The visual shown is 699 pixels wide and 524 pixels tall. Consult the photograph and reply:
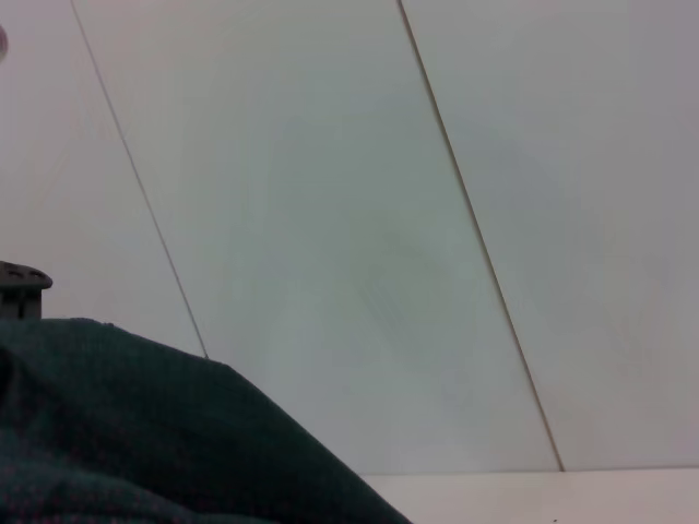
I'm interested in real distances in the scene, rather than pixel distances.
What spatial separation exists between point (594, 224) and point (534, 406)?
0.446 ft

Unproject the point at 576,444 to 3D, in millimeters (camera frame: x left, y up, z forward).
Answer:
(-148, -123, 451)

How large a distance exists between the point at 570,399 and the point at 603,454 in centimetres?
4.1

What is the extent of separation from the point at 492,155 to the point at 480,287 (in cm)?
9.3

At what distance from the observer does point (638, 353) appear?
1.361 ft

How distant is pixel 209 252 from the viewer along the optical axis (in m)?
0.66

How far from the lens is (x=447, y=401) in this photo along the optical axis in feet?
1.66

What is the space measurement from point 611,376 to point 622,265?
73mm

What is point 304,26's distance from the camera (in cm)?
51.5

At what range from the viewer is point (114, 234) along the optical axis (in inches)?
29.97

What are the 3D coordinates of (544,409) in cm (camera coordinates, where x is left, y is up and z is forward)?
(-13.0, -10.1, 46.0)

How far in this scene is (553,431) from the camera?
0.46 m

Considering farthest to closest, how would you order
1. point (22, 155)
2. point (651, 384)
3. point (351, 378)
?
point (22, 155), point (351, 378), point (651, 384)

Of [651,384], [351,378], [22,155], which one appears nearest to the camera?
[651,384]

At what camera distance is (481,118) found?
1.456 feet

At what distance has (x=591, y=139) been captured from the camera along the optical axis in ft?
1.33

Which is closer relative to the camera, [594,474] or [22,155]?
[594,474]

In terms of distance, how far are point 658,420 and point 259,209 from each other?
1.181 feet

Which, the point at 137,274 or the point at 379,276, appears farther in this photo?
the point at 137,274

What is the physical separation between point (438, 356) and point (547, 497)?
0.13 meters

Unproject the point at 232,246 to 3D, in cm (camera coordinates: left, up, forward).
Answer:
(11.9, 1.7, 63.2)

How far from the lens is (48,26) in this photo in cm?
74.1
